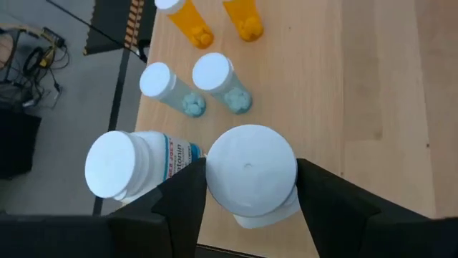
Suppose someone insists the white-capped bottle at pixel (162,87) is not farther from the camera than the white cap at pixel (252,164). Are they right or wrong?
wrong
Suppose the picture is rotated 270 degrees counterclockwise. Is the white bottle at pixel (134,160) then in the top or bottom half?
top
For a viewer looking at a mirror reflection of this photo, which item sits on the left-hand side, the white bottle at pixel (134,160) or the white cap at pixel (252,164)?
the white cap
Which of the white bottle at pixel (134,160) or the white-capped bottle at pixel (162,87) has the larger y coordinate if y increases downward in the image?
the white bottle
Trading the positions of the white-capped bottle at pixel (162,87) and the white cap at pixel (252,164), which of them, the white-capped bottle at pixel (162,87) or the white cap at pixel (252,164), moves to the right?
the white-capped bottle
